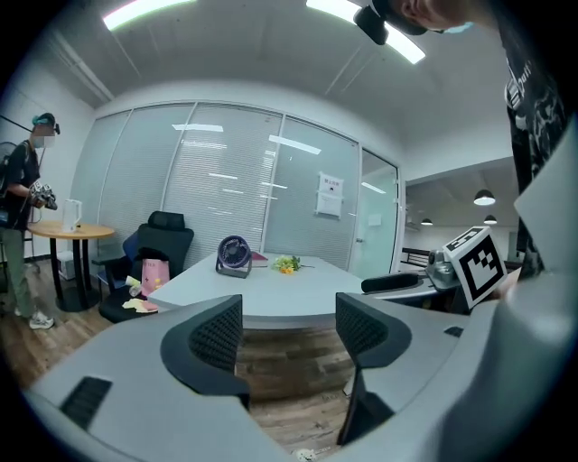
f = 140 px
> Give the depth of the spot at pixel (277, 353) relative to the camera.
0.91 m.
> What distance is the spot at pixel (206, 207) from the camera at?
1.23 m.
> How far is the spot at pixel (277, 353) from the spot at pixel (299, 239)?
1.11 m.
